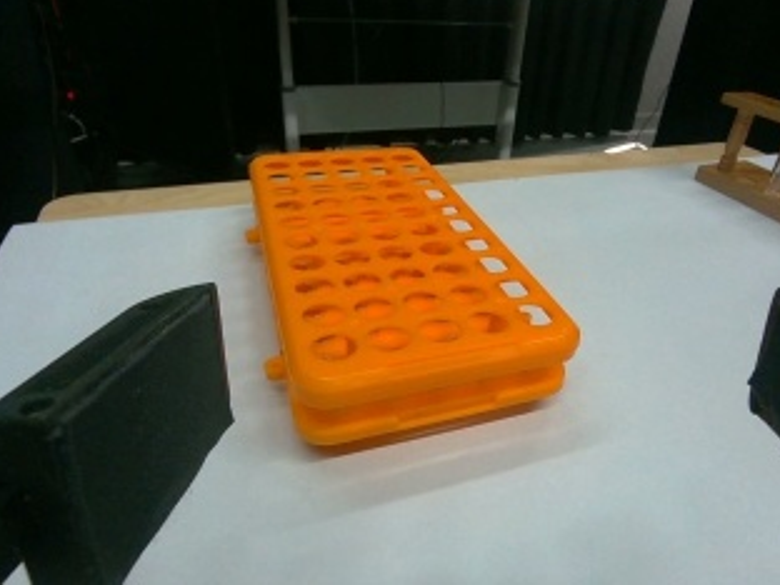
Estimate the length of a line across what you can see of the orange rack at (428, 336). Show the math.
Real size ≈ 12.3 cm
Opposite edges: (274, 303), (525, 270)
Size in pixels = √((525 − 274)² + (303 − 270)²) = 253 px
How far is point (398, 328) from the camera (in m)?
0.232
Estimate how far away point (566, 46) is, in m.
2.366
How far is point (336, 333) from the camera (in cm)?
22.6
